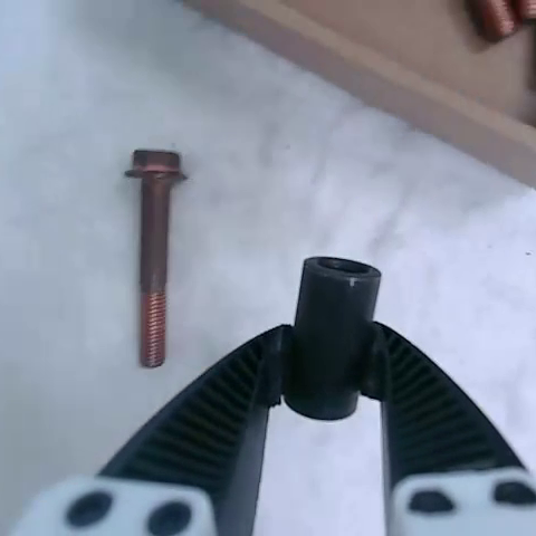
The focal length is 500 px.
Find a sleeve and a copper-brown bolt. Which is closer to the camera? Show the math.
Sleeve: at (338, 297), depth ≈ 11.5 cm
Copper-brown bolt: at (153, 261), depth ≈ 17.2 cm
Compare the depths: 11.5 < 17.2
Answer: sleeve
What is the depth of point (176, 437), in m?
0.090
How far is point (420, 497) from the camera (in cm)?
7.6
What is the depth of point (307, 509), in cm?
18.4
